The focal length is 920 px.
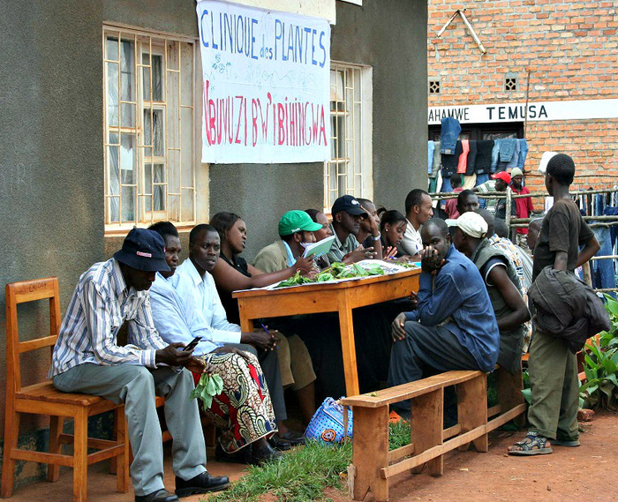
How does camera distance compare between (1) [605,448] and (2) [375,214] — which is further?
(2) [375,214]

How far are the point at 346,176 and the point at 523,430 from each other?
3.51 meters

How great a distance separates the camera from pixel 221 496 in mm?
5188

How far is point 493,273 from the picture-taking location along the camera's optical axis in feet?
21.7

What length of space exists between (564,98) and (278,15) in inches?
457

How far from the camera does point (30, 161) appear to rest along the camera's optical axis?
571 cm

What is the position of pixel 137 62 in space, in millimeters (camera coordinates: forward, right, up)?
(6754, -1261, 1387)

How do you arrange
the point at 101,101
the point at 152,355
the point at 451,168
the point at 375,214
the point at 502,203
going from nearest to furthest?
1. the point at 152,355
2. the point at 101,101
3. the point at 375,214
4. the point at 502,203
5. the point at 451,168

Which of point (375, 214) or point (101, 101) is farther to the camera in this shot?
point (375, 214)

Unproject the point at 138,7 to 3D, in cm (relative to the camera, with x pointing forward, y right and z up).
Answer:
(654, -121, 173)

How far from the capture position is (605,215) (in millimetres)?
13156

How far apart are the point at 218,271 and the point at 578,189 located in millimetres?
13038

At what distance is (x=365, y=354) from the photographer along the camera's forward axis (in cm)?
792

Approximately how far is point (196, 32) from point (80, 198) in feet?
5.92

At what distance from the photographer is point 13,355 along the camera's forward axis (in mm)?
5285

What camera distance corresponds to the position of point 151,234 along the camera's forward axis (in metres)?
5.30

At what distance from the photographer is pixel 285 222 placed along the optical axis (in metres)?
7.31

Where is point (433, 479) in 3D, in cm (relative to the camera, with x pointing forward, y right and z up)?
(583, 79, -145)

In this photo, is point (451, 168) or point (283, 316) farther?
point (451, 168)

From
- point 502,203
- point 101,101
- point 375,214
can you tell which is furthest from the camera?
point 502,203

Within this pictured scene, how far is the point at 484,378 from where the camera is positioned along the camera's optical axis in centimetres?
646

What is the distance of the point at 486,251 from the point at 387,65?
3773 millimetres

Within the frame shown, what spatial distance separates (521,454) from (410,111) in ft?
16.5
